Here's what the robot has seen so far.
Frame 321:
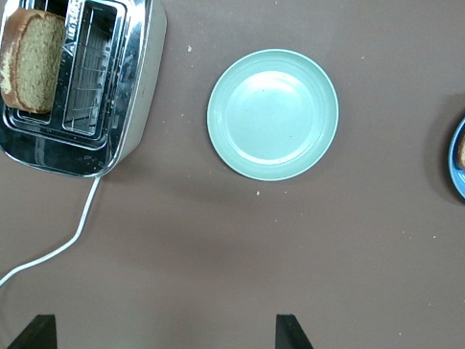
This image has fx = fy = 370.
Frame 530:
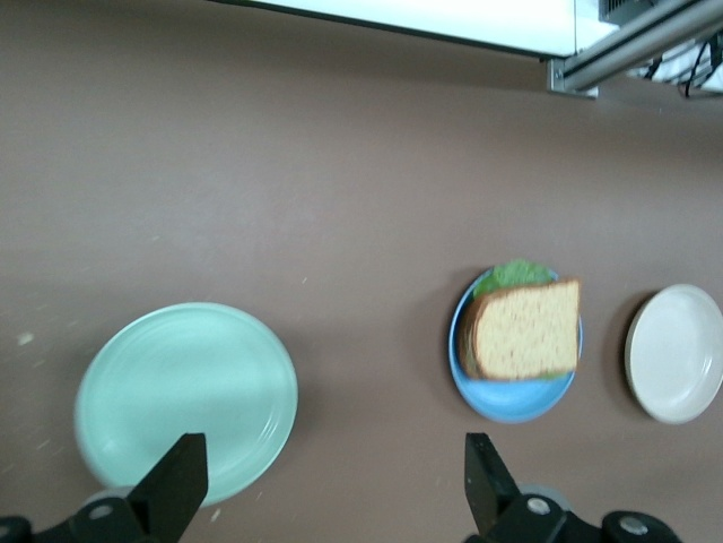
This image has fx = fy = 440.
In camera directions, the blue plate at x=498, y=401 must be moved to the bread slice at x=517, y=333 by 0.2 inches right, 3.7 inches up and 2.2 inches back.
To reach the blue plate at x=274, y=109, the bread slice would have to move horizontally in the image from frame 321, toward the right.
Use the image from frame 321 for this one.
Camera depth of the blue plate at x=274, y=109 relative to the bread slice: farther.
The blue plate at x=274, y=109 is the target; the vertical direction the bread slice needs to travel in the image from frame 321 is down.
